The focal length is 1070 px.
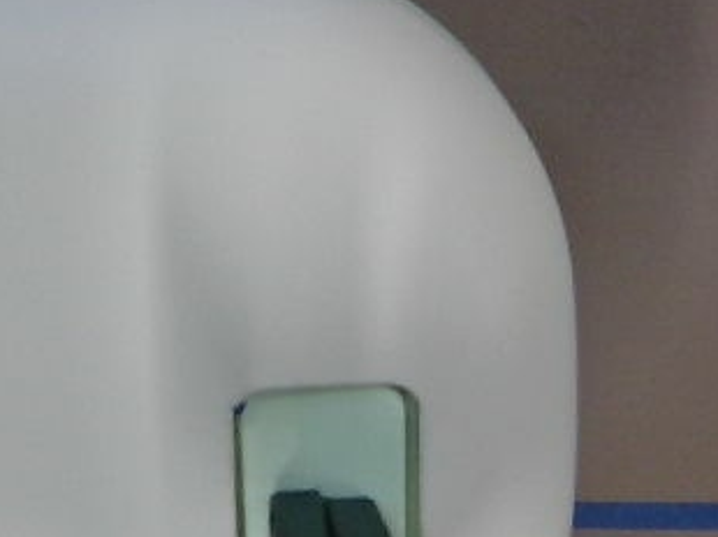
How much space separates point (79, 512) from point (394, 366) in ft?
0.16

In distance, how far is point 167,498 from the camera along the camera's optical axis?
0.15 meters

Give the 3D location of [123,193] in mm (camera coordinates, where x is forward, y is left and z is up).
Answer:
(142, 32, 10)

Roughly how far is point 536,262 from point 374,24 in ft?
0.14

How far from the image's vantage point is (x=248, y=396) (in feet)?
0.49

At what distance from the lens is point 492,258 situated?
15.6cm

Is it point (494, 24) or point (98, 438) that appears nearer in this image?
point (98, 438)

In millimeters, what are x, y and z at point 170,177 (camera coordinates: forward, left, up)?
(143, 25, 12)

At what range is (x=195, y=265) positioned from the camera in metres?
0.14

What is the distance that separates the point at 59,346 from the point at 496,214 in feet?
0.21

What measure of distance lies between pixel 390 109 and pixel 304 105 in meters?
0.01

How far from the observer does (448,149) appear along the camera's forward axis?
0.15m

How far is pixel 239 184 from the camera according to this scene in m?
0.14

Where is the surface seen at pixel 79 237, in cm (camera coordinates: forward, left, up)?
(14.3, 3.8, 0.4)

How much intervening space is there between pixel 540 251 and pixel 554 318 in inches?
0.42

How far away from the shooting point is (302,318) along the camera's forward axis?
14.9cm

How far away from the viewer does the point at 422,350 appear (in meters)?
0.15

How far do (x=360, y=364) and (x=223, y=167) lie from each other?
3.3 centimetres

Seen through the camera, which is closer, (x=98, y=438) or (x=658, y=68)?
(x=98, y=438)

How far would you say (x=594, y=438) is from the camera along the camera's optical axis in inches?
14.22

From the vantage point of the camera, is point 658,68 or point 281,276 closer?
point 281,276
